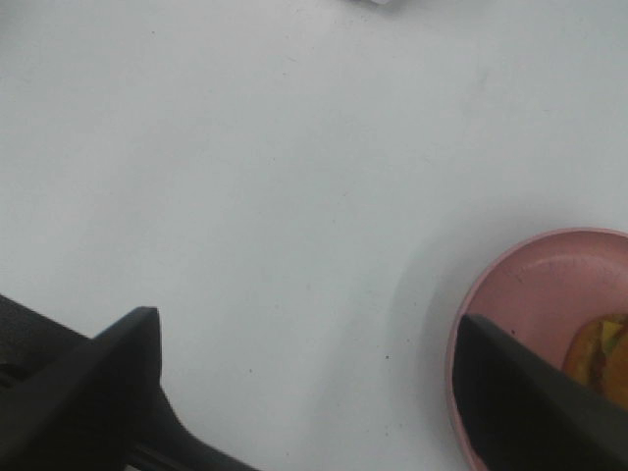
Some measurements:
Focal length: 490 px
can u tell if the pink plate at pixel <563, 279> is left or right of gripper right
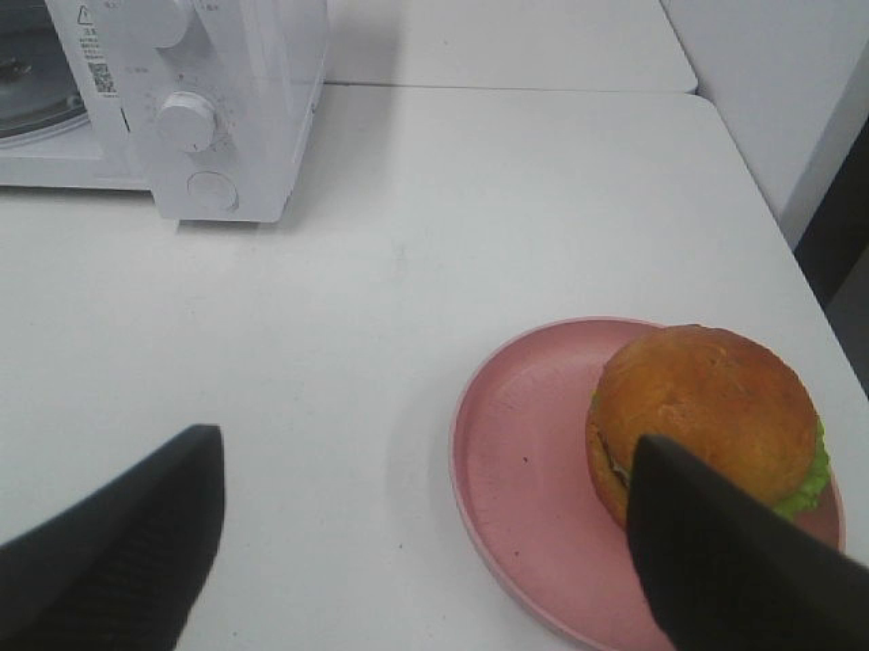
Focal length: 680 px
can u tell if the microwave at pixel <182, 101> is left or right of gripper left
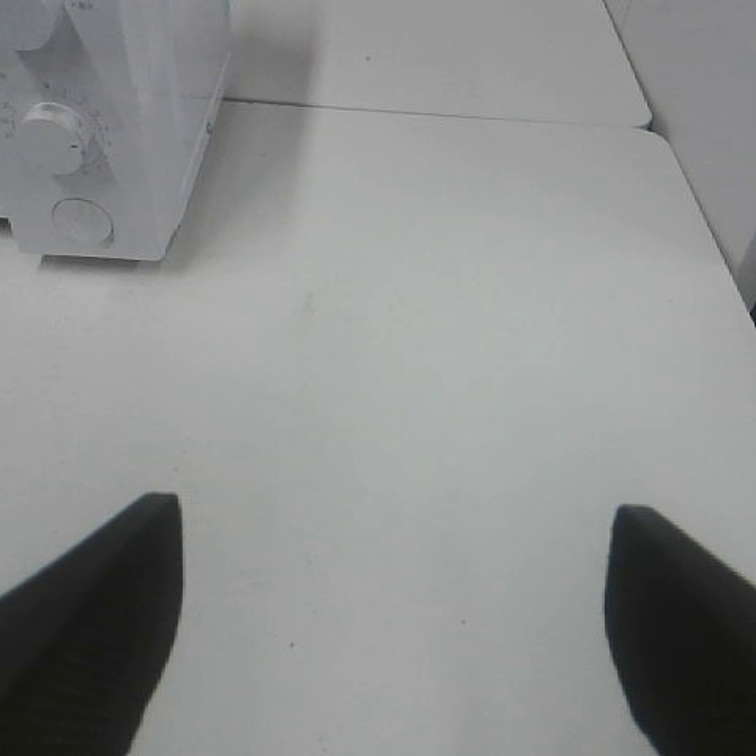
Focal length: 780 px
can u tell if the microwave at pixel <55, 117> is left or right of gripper left
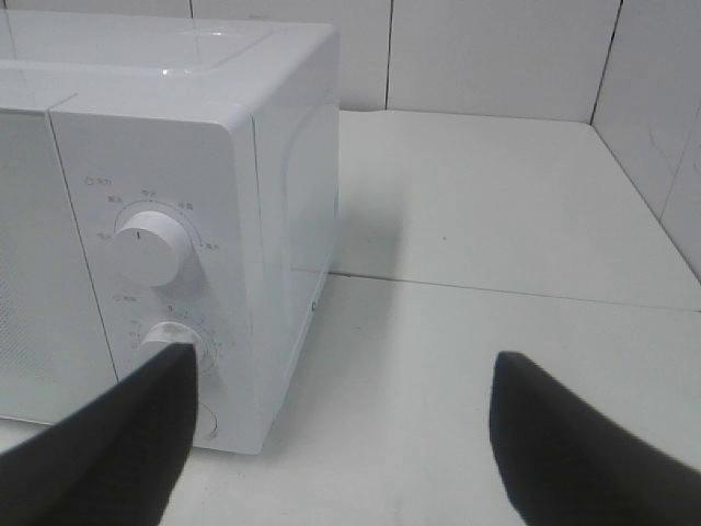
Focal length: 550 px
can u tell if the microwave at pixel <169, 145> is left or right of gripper left
